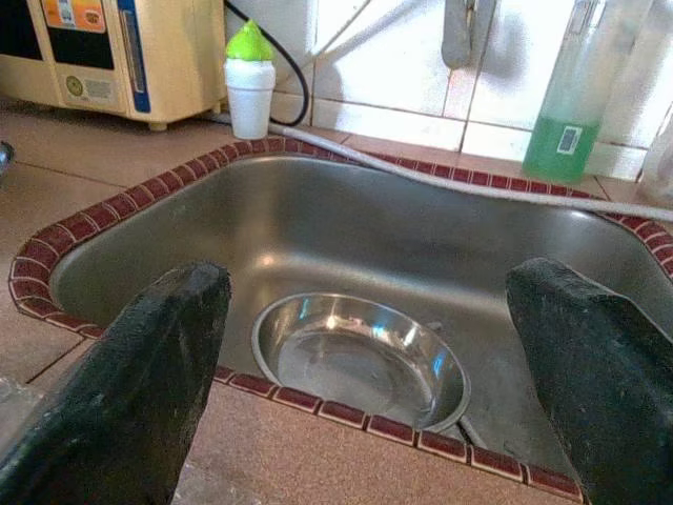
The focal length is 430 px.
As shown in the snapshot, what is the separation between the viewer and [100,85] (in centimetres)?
42.2

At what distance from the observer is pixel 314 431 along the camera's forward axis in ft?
0.521

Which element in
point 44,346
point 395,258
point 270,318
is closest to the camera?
point 44,346

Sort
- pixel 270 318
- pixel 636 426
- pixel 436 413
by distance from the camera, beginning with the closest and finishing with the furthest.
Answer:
pixel 636 426, pixel 436 413, pixel 270 318

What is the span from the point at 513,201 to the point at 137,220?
1.132 ft

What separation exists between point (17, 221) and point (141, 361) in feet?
0.926

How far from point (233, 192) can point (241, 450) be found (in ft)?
1.099

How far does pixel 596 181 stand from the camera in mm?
459

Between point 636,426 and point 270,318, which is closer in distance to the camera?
point 636,426

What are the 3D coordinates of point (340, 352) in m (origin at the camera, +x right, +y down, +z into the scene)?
(0.003, 0.089, 0.353)

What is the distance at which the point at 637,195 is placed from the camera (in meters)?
0.429

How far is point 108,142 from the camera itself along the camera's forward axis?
0.425 metres

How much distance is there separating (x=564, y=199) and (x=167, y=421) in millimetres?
422

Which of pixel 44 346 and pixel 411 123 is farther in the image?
pixel 411 123

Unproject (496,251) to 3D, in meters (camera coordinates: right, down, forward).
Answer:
(0.170, 0.006, 0.447)

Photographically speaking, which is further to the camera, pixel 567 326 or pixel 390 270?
pixel 390 270

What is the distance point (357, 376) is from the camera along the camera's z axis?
1.101 ft

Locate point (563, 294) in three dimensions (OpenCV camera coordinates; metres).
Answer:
(0.042, 0.009, 0.079)

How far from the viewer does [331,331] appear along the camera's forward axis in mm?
367

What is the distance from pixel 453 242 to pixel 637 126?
232mm

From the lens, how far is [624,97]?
44.2cm

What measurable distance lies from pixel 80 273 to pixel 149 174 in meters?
0.125

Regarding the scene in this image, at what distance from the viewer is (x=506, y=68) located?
46.2cm
